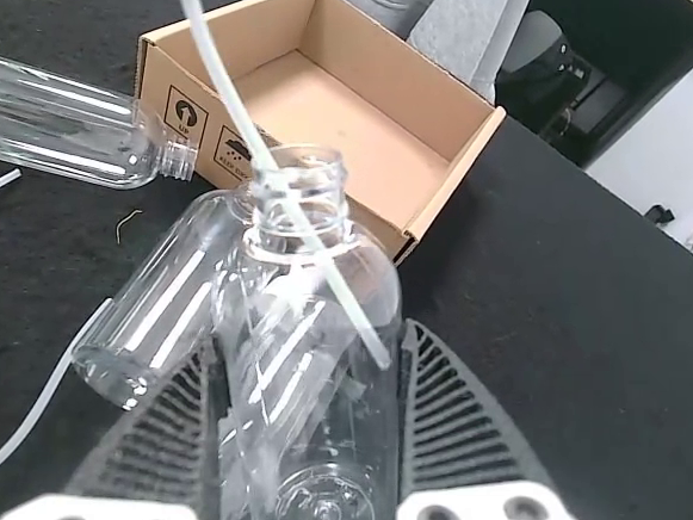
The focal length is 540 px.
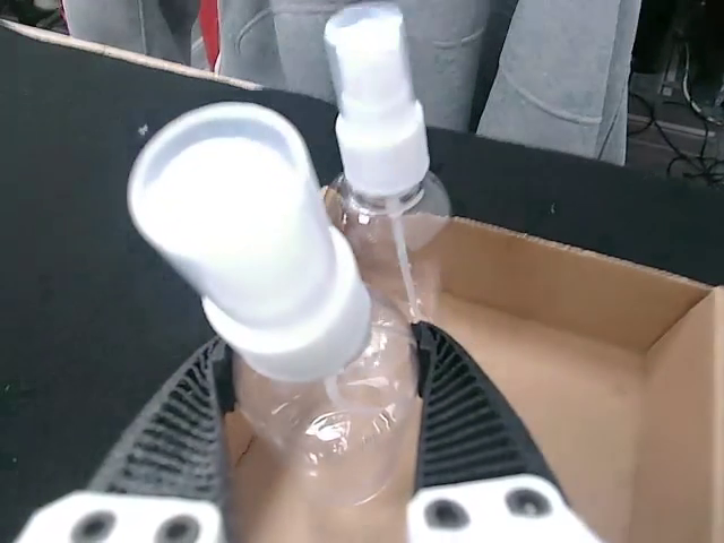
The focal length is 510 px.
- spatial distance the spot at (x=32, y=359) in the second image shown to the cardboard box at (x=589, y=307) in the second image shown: 0.250 m
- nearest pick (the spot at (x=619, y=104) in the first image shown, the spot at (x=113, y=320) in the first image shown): the spot at (x=113, y=320) in the first image shown
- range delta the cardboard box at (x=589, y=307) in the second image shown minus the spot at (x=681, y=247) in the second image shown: -0.033 m
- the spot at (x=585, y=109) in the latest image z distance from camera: 0.391 m
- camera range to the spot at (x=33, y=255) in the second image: 0.278 m
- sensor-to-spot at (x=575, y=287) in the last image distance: 0.204 m
